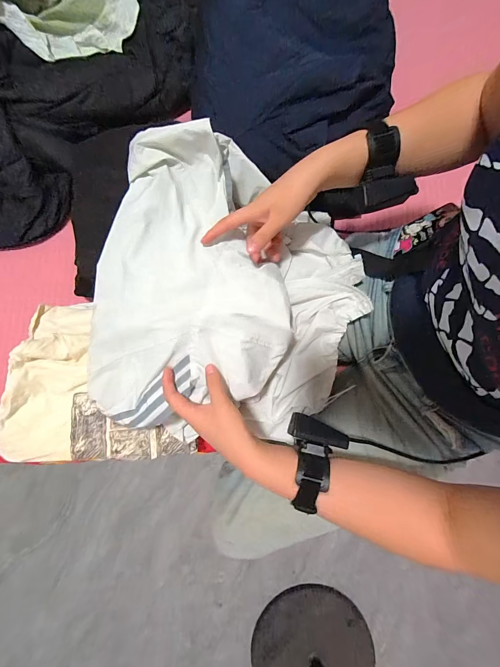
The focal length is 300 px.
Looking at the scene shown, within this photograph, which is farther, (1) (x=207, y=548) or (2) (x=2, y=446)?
(1) (x=207, y=548)

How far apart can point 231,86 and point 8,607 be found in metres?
1.497

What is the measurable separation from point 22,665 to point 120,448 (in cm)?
105.5

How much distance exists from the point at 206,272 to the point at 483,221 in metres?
0.295

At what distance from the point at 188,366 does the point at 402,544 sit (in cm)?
30.4

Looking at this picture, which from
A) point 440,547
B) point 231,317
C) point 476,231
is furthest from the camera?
point 231,317

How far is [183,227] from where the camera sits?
0.426 m

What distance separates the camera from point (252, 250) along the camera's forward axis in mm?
380

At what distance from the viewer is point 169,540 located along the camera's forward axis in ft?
3.192

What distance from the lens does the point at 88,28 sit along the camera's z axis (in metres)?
0.534

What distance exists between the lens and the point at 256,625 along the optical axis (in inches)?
38.14

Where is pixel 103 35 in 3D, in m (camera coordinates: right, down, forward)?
(-0.286, -0.581, 0.542)

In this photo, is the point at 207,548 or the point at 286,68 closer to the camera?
the point at 286,68

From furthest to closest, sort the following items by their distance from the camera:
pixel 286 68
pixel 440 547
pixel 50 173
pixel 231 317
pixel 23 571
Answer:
pixel 23 571, pixel 50 173, pixel 286 68, pixel 231 317, pixel 440 547

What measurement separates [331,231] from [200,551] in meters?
1.045

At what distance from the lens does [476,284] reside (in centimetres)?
24.1

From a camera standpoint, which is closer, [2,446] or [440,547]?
[440,547]

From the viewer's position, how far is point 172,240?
0.418 meters

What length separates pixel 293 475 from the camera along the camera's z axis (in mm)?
335

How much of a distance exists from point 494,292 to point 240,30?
54.4 centimetres

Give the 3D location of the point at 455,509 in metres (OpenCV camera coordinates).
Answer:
(0.188, 0.161, 0.287)

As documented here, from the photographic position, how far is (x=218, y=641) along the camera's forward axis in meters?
0.960

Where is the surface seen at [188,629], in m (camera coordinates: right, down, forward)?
(-0.197, 0.924, 0.959)
